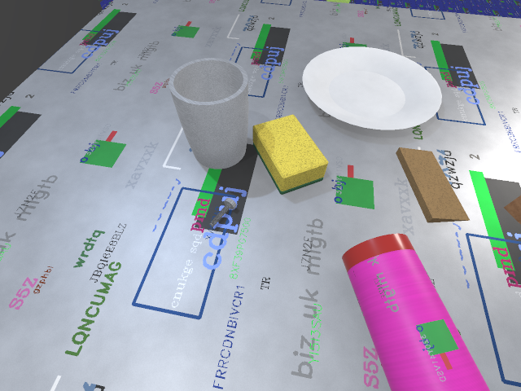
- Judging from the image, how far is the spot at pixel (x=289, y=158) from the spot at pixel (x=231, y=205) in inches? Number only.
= 3.4
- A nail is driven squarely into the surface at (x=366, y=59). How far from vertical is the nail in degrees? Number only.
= 24
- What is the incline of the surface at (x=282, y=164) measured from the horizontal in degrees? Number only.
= 1
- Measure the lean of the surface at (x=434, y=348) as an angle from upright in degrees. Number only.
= 80
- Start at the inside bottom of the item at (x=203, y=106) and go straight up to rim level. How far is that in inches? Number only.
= 4.0
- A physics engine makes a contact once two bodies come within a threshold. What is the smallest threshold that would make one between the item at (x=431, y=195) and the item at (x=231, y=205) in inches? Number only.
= 8.5
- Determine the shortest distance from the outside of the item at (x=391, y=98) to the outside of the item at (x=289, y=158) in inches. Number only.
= 2.0
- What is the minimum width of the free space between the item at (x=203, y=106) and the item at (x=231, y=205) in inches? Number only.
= 2.0
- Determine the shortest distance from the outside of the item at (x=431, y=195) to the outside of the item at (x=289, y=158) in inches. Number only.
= 4.2
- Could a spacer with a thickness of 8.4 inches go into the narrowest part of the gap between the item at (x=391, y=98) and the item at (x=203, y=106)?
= Nope
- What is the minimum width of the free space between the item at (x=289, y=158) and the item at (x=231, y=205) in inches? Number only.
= 2.2
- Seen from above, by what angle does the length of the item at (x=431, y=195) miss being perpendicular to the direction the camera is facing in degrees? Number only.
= 86
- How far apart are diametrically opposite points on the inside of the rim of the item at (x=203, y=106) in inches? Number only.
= 2.9
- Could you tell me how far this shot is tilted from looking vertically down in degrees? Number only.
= 34
